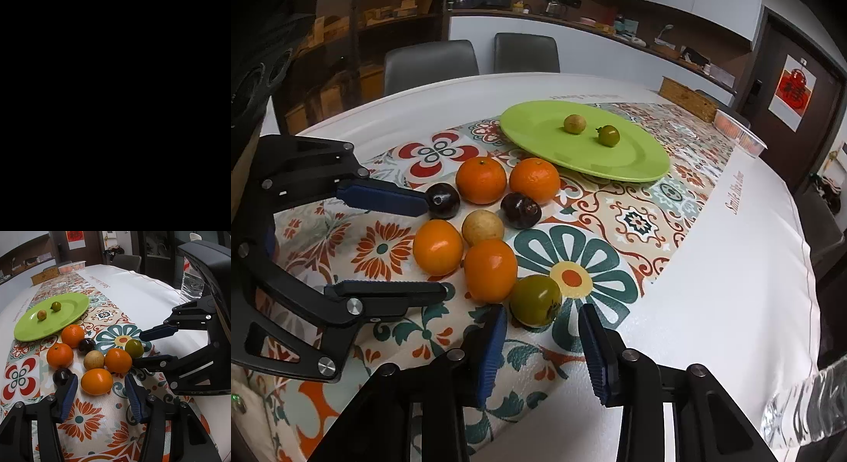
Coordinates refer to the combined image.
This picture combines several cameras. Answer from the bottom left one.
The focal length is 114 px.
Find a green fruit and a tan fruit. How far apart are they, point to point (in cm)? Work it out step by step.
Green fruit: pixel (134, 348), depth ≈ 14.3 cm
Tan fruit: pixel (94, 360), depth ≈ 13.8 cm
Difference across the image ≈ 5.3 cm
Depth difference = 14.3 - 13.8 = 0.5 cm
Straight-line distance = sqrt(difference across the image^2 + depth difference^2) = sqrt(5.3^2 + 0.5^2) = 5.3 cm
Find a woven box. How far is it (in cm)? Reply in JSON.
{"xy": [45, 275], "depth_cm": 76.3}
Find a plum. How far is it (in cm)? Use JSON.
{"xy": [62, 376], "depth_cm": 13.1}
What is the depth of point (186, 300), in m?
0.21
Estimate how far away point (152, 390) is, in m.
0.12
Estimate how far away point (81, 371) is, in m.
0.16
